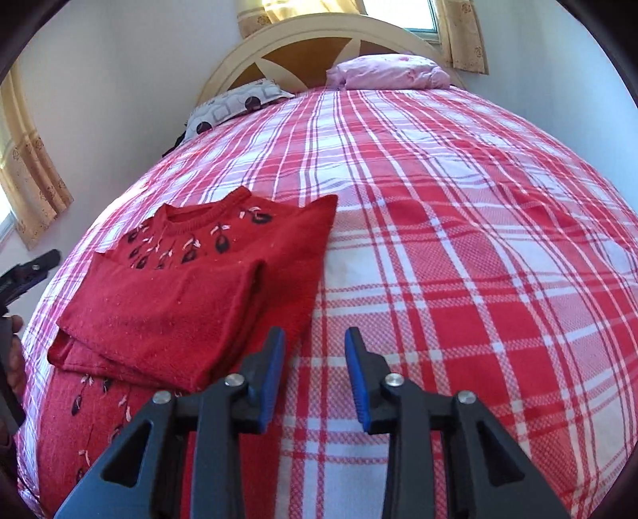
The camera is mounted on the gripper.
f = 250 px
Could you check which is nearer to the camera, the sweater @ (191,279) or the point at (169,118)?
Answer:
The sweater @ (191,279).
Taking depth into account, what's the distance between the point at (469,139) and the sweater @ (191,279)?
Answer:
480 mm.
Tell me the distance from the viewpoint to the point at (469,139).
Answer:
327 mm.
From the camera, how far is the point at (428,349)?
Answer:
125 mm.
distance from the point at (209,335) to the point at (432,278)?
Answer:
156 mm.
